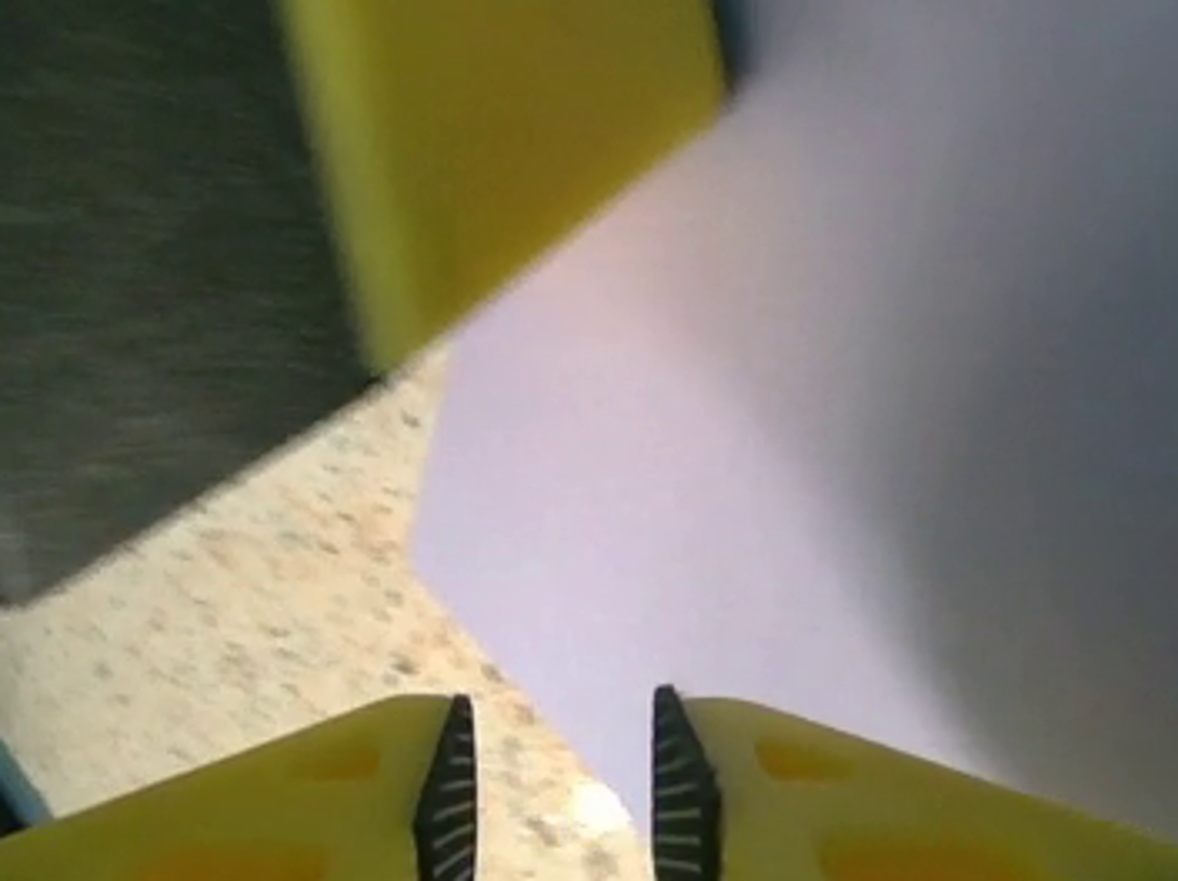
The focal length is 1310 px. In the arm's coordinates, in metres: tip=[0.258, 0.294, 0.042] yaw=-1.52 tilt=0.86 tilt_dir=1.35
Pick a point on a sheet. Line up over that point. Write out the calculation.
Sheet: pixel (1146, 131)
Where the gripper would land: (855, 598)
Error right in the picture ≈ 0.022 m
Error up in the picture ≈ 0.043 m
Picture right, in the arm's axes = (cos(yaw), sin(yaw)) = (cos(-1.52), sin(-1.52)) = (0.051, -0.999)
Picture up, in the arm's axes = (-sin(yaw), cos(yaw)) = (0.999, 0.051)
Move = error right * picture right + error up * picture up = 0.022 * (0.051, -0.999) + 0.043 * (0.999, 0.051) = (0.044, -0.020) m
Goal = tip + move = (0.258, 0.294) + (0.044, -0.020) = (0.302, 0.274) m
Distance to move = sqrt(0.044^2 + (-0.020)^2) = 0.048 m
Lined up before moving (within 0.02 m)? 0.048 >= 0.02, so no
